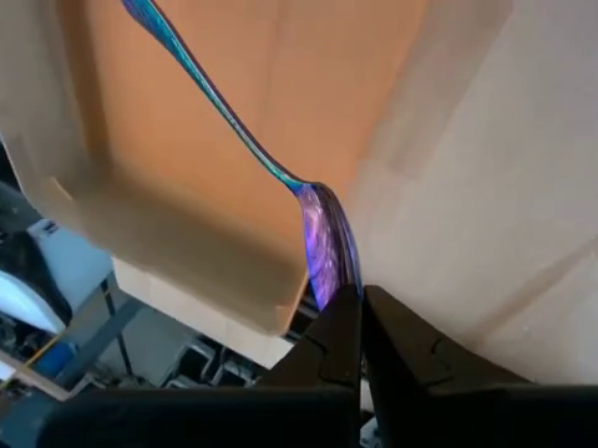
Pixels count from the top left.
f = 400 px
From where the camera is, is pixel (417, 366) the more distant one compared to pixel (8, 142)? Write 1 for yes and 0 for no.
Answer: 0
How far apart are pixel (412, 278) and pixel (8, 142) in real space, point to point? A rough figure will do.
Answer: 263 millimeters
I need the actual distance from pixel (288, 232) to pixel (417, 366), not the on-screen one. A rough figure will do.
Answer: 221 millimeters
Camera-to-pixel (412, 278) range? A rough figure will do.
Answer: 268 millimeters
